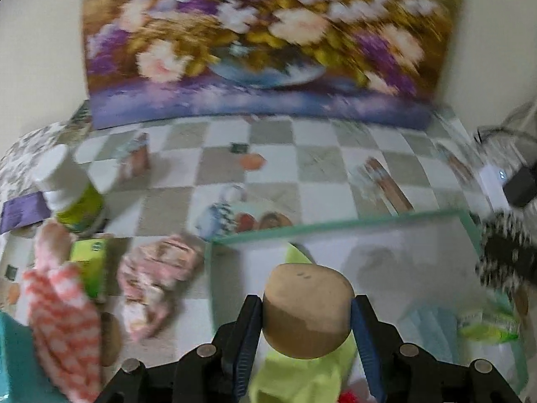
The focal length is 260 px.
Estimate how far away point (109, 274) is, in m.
0.208
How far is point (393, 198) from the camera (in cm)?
30.4
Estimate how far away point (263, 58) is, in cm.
30.1
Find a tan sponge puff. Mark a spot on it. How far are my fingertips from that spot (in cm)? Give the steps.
Where the fingertips would meet: at (303, 303), depth ≈ 13.1 cm
Tan sponge puff: at (308, 311), depth ≈ 11.2 cm
Ahead = object depth - fingertip depth = 11.2 - 13.1 = -1.9 cm
Right of the fingertips ≈ 0.2 cm
Down from the fingertips ≈ -0.1 cm
Total distance = √(ahead² + right² + down²) = √((-1.9)² + 0.2² + (-0.1)²) = 1.9 cm
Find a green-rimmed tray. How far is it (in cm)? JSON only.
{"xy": [347, 227], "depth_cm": 24.8}
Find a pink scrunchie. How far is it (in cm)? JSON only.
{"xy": [156, 279], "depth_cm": 19.4}
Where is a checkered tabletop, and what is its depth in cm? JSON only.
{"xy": [314, 166], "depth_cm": 31.3}
